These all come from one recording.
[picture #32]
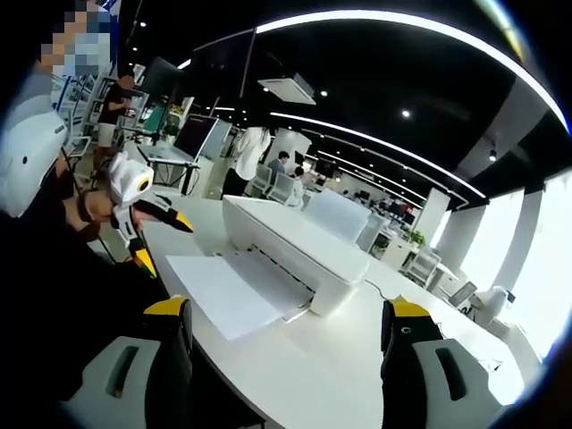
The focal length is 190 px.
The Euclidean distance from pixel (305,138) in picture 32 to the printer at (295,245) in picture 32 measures 4.6m.
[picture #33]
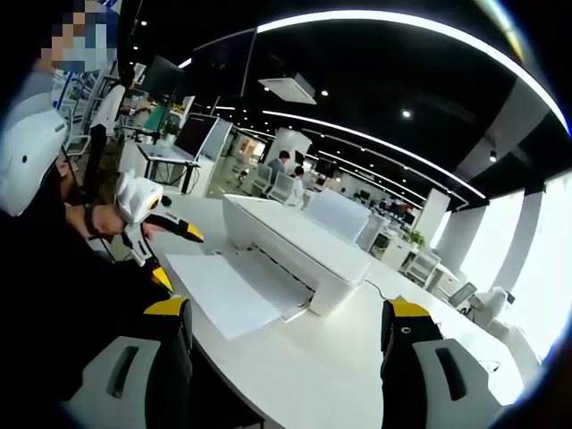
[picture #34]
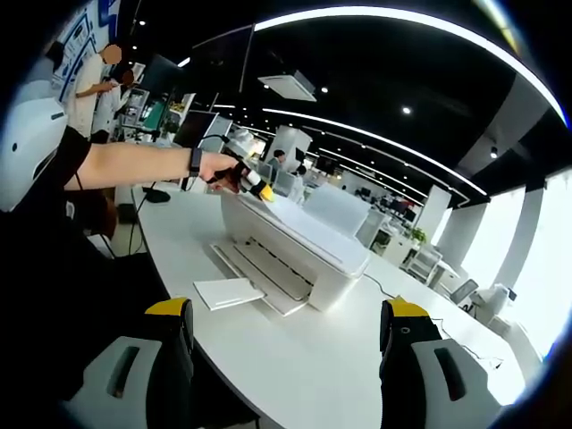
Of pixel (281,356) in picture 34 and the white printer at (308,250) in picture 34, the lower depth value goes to pixel (281,356) in picture 34.
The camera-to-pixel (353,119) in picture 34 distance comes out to 3.6m.
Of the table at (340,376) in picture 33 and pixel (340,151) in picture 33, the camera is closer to the table at (340,376) in picture 33.
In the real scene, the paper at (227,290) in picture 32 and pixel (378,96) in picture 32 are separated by 3.4m, point to point.
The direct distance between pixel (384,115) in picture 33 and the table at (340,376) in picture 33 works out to 3.9m.
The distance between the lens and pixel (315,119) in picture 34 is 4.1m.
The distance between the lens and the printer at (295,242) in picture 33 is 0.4m.
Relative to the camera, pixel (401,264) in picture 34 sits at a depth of 2.9m.
